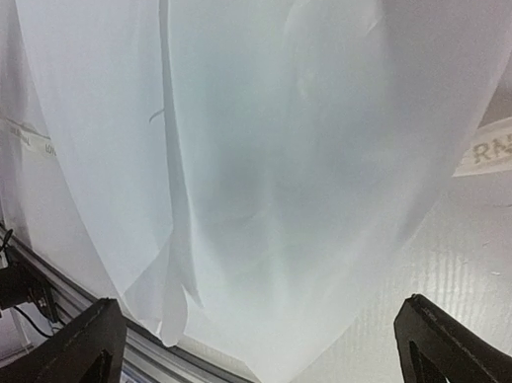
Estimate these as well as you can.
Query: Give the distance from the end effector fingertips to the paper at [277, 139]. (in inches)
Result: 3.8
